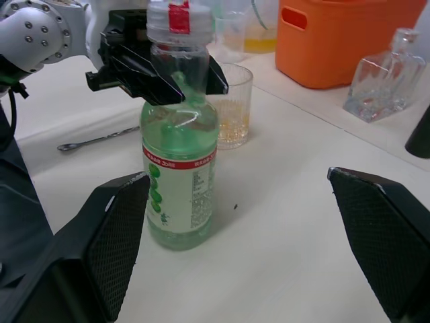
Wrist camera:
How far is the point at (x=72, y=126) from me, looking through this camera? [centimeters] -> 39.1 centimeters
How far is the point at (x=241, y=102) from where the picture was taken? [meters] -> 0.324 meters
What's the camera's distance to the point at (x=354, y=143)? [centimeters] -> 37.4 centimeters
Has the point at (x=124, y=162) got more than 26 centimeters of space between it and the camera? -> yep
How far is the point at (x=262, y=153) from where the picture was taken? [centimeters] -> 35.5 centimeters
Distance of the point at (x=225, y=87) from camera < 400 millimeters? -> yep
